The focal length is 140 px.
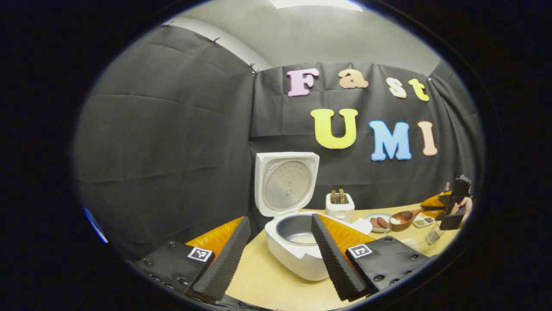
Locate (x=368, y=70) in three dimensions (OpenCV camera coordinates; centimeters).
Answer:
(80.5, -87.6, 76.9)

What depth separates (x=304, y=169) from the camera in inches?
19.41

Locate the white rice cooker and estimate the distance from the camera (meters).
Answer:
(298,255), 0.264 meters

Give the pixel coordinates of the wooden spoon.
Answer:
(403, 219)

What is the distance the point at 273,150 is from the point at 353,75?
40.07 inches

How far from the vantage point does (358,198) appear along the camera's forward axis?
83.3cm

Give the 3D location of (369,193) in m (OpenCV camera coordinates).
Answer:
(0.665, 0.296, 0.798)

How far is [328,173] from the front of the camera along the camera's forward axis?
92.2 centimetres

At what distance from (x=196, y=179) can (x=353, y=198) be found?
1058mm

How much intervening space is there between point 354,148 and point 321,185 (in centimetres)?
38.7

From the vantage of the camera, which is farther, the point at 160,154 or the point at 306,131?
the point at 306,131

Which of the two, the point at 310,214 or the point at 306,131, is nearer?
the point at 310,214

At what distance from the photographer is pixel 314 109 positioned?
3.212ft

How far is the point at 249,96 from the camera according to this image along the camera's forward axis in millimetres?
1178

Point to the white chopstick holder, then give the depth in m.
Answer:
(340, 207), 0.519 m

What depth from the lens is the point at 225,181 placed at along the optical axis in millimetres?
907

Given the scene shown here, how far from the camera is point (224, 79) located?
0.874 m

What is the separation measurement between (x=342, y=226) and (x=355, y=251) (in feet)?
0.156

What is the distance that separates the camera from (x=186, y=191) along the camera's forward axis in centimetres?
62.5

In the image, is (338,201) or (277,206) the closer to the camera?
(277,206)
